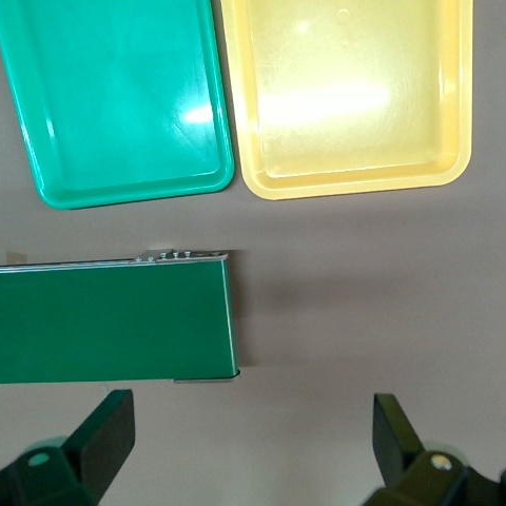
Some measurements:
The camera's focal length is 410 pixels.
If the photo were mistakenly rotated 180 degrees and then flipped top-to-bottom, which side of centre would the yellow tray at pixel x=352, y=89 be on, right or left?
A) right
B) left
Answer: B
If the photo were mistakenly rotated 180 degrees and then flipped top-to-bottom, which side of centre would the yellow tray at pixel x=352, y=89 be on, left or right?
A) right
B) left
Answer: B
